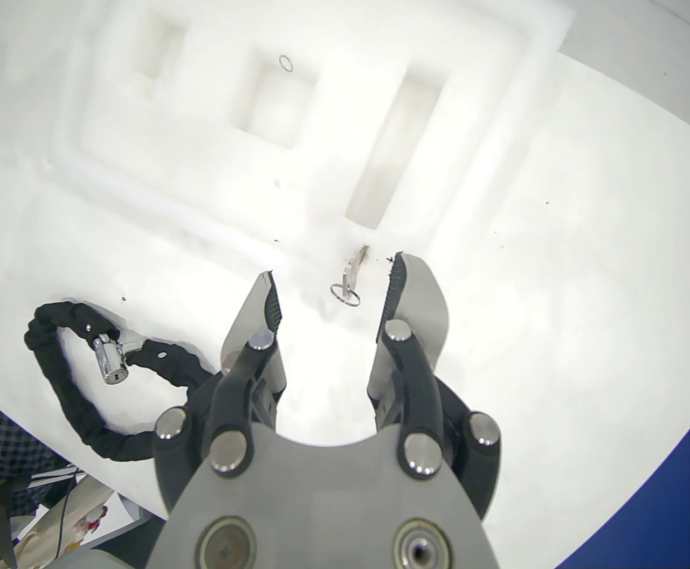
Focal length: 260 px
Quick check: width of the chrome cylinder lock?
21 mm
